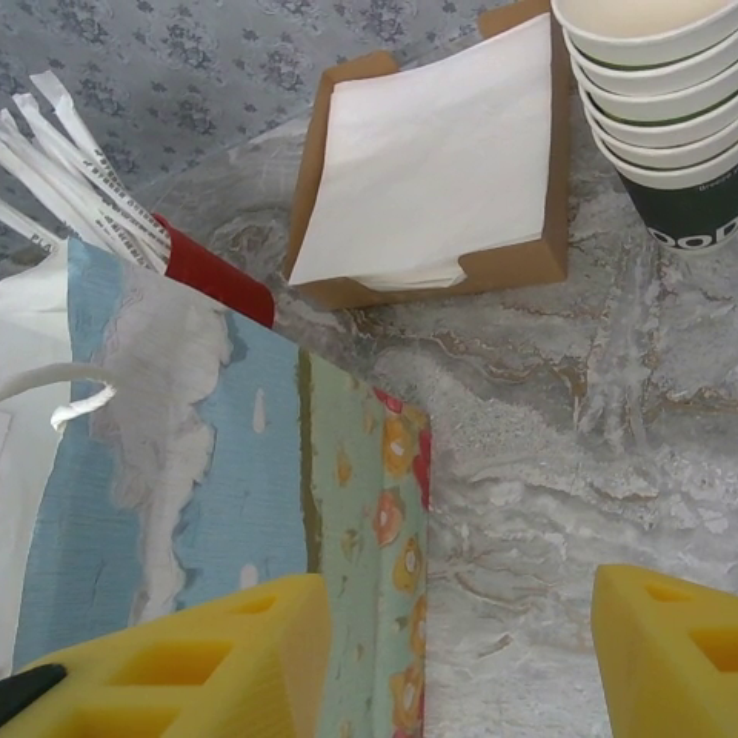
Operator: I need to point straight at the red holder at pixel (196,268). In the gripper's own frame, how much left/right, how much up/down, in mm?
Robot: It's 195 mm left and 52 mm down in the gripper's frame.
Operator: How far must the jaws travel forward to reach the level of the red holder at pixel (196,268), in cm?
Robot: 38 cm or so.
